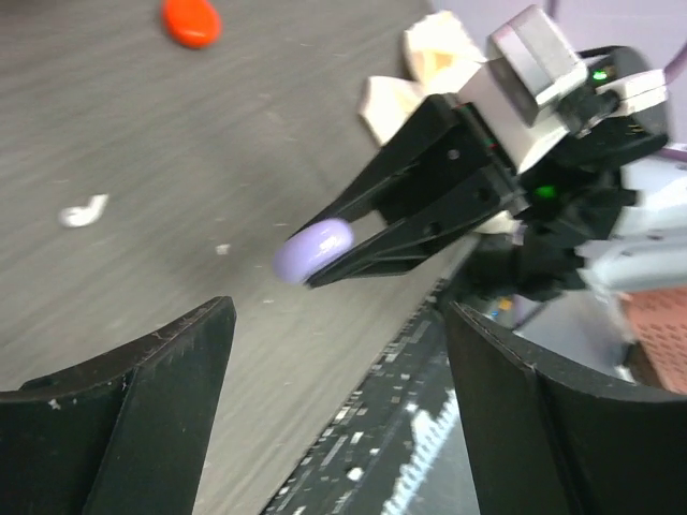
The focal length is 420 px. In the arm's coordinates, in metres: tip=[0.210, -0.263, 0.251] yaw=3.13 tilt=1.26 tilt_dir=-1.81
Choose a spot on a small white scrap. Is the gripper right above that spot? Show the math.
Small white scrap: at (75, 217)
Going straight down, the gripper lands at: (170, 350)
Offset right in the picture: about -0.082 m
Offset up in the picture: about 0.089 m
Picture right, in the arm's axes = (cos(yaw), sin(yaw)) = (cos(3.13), sin(3.13)) = (-1.000, 0.012)
Picture up, in the arm's axes = (-sin(yaw), cos(yaw)) = (-0.012, -1.000)
Move = offset right * picture right + offset up * picture up = -0.082 * (-1.000, 0.012) + 0.089 * (-0.012, -1.000) = (0.081, -0.090) m
Goal = tip + move = (0.210, -0.263) + (0.081, -0.090) = (0.291, -0.353) m
Length of the move = sqrt(0.081^2 + (-0.090)^2) = 0.121 m
Lined up (within 0.02 m)? 0.121 >= 0.02, so no
